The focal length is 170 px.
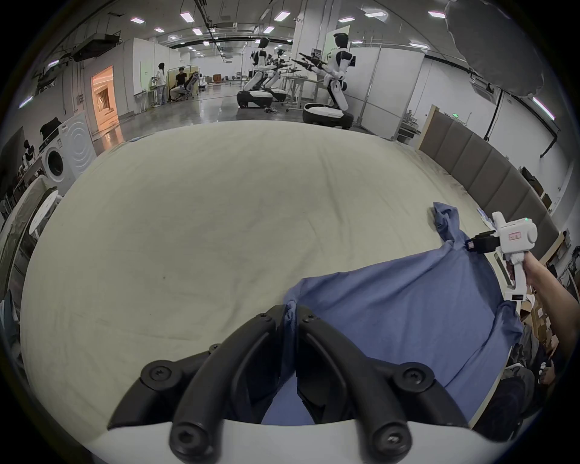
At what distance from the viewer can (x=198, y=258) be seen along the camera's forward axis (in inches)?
7.92

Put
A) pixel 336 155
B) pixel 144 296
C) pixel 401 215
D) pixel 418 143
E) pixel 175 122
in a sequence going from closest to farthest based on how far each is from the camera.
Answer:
pixel 144 296 → pixel 401 215 → pixel 336 155 → pixel 418 143 → pixel 175 122

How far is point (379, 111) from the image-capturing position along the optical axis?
2.243m

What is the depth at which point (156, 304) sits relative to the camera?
0.151 m

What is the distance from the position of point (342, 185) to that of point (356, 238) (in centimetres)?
15.0

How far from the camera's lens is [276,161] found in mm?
394

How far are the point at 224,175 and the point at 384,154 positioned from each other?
63.5 cm

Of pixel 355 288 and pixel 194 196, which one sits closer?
pixel 355 288

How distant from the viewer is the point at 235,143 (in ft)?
1.484

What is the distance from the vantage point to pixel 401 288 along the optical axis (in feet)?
0.608

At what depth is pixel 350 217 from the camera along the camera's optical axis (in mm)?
294

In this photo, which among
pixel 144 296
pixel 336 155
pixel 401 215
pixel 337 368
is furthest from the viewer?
pixel 336 155

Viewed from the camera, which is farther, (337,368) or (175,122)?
(175,122)

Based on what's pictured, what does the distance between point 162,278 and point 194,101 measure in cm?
635.0

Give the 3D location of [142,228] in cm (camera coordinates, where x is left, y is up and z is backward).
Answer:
(24.6, 0.8, -21.5)

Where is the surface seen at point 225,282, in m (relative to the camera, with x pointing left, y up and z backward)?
(0.076, -0.059, -0.187)

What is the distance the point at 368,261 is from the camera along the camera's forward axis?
0.236m

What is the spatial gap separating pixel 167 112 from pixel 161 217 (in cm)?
523.7

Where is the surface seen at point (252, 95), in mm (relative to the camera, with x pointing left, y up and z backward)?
(722, 2667, -2568)

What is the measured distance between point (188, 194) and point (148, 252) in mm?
133

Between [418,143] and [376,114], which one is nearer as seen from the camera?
[418,143]

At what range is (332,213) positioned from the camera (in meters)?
0.292

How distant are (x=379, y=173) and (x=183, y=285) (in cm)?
53.7
